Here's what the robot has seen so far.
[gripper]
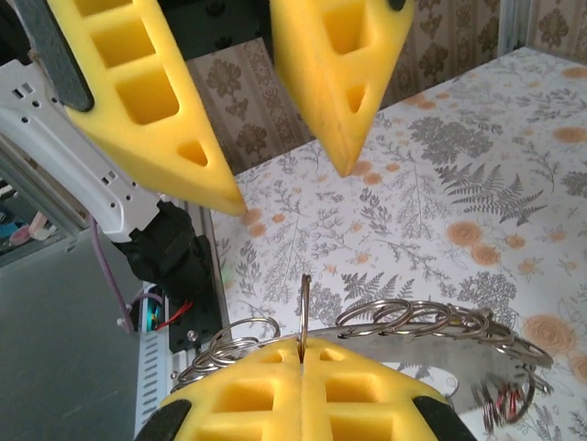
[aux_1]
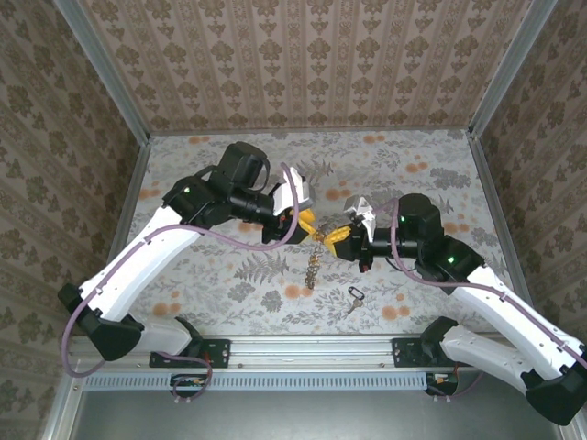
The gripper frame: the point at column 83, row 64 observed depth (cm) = 7.1
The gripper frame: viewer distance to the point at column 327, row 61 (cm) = 7.8
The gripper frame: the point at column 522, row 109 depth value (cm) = 58.5
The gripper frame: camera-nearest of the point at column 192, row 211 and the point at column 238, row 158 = point at column 192, row 211
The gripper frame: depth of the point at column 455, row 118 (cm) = 62.5
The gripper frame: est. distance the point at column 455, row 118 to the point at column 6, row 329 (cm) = 85.3
